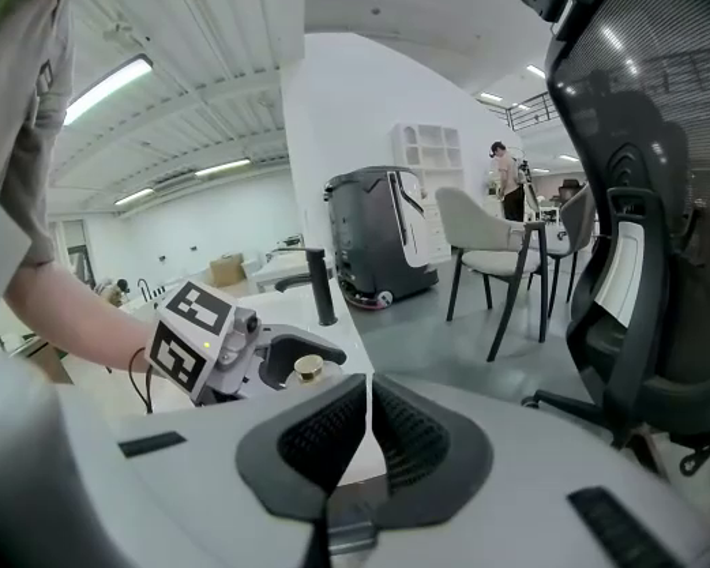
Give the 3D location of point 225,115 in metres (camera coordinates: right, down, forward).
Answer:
(-1.911, -2.392, 2.185)

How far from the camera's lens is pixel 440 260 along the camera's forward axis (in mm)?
2458

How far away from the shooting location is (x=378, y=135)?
7.419 ft

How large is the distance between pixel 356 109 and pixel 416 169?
3.586ft

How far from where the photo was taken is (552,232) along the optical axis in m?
3.09

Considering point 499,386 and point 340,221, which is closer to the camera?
point 499,386

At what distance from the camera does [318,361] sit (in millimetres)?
200

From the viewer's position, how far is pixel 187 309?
0.15 meters

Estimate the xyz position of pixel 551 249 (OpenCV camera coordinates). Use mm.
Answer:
(1139, -187, 899)

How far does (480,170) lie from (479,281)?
7.101ft

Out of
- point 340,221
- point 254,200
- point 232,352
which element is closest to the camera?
point 232,352

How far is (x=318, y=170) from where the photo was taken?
1710 mm

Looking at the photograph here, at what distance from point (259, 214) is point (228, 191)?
0.96m

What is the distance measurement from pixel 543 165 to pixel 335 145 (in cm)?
628.1

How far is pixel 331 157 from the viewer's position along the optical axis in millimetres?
2202

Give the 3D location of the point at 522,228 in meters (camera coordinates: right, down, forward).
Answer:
(0.629, -0.206, 0.622)

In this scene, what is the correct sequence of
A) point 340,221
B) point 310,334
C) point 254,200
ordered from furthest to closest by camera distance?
point 254,200 > point 340,221 > point 310,334

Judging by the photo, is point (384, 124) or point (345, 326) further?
point (384, 124)

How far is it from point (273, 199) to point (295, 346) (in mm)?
5136

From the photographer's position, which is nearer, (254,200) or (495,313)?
(495,313)

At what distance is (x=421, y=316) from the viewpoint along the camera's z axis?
137.2cm

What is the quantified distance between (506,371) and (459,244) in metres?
0.62

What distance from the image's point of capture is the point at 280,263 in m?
1.41
